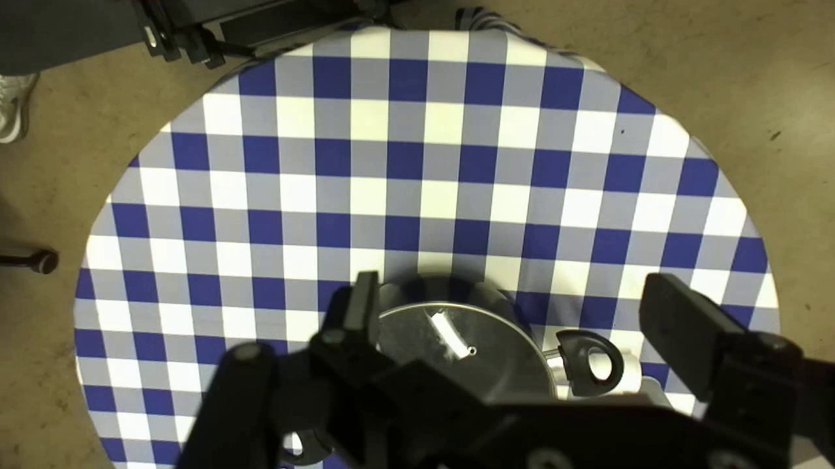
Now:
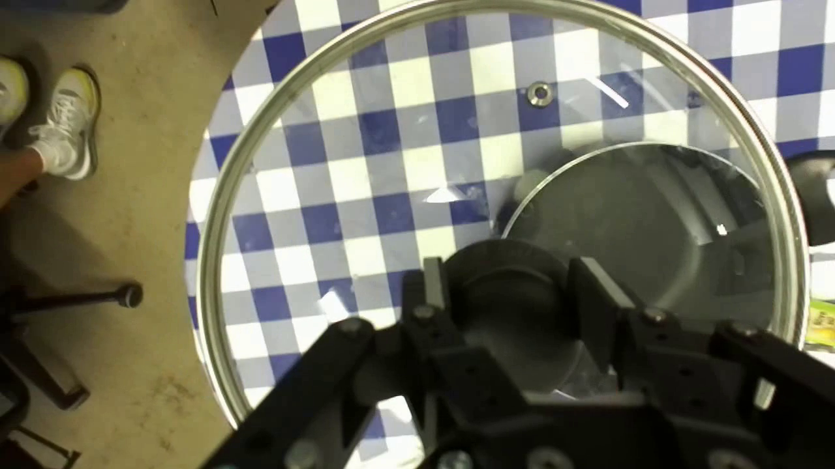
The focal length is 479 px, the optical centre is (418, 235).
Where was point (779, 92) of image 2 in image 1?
[586, 264]
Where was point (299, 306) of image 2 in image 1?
[175, 355]
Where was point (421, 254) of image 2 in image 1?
[287, 332]
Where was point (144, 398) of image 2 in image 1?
[46, 360]
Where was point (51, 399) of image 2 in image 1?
out of view
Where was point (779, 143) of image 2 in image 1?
[582, 301]
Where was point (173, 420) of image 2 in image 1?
[72, 385]
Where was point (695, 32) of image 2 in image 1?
[529, 206]
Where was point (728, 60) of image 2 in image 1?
[551, 232]
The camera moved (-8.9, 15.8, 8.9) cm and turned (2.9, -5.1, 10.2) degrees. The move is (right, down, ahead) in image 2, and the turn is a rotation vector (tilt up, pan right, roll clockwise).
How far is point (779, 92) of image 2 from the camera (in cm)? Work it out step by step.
Match in image 1: (586, 264)
Lens distortion: small
Without the rotation = (586, 264) rotated by (-2.9, 5.1, -10.2) degrees = (641, 254)
Parallax in y = 254 - 92 = 162 px
Pixels from centre = 254 - 235 = 19 px
Depth = (focal length * move down - pixels from centre * move ahead) / parallax = (479 * 15.8 - 19 * 8.9) / 162 = (7568.2 - 169.1) / 162 = 7399.1 / 162 = 45.7 cm
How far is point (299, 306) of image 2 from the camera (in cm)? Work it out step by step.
Match in image 1: (175, 355)
Lens distortion: small
Without the rotation = (175, 355) rotated by (-2.9, 5.1, -10.2) degrees = (249, 413)
Parallax in y = 413 - 306 = 107 px
Pixels from centre = 413 - 235 = 178 px
Depth = (focal length * move down - pixels from centre * move ahead) / parallax = (479 * 15.8 - 178 * 8.9) / 107 = (7568.2 - 1584.2) / 107 = 5984 / 107 = 55.9 cm
